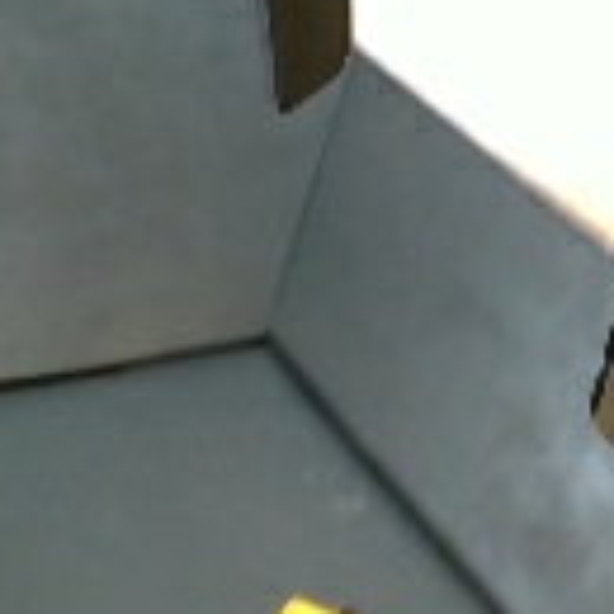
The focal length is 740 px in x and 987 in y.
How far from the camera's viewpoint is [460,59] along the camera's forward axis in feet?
2.29

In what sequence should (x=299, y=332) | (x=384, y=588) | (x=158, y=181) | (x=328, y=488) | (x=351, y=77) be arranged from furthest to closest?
1. (x=351, y=77)
2. (x=299, y=332)
3. (x=158, y=181)
4. (x=328, y=488)
5. (x=384, y=588)

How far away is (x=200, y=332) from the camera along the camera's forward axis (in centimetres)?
52.7

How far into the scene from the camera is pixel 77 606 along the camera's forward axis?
13.94 inches

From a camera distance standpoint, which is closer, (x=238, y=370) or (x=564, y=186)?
(x=238, y=370)

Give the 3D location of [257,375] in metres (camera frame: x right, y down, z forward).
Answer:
(-0.034, 0.038, 0.543)

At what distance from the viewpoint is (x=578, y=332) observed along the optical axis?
491mm

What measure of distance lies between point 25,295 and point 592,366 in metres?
0.36

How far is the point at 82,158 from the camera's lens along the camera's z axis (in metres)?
0.48

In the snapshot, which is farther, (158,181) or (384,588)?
(158,181)

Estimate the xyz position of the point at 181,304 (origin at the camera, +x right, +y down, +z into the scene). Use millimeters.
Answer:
(-84, 0, 520)

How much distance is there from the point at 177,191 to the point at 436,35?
1.045ft

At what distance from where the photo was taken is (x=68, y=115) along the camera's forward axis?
481mm

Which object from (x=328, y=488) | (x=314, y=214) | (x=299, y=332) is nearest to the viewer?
(x=328, y=488)

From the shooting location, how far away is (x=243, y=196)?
56.5cm

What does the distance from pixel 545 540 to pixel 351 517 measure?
12.2 centimetres

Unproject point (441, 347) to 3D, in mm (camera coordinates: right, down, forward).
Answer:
(96, 22, 518)

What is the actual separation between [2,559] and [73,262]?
15.5 centimetres

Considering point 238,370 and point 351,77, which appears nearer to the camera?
point 238,370

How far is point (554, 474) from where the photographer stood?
1.494ft

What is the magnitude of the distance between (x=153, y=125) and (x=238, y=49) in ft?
0.31

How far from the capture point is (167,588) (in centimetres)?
37.9

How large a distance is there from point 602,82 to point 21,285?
1.467 ft
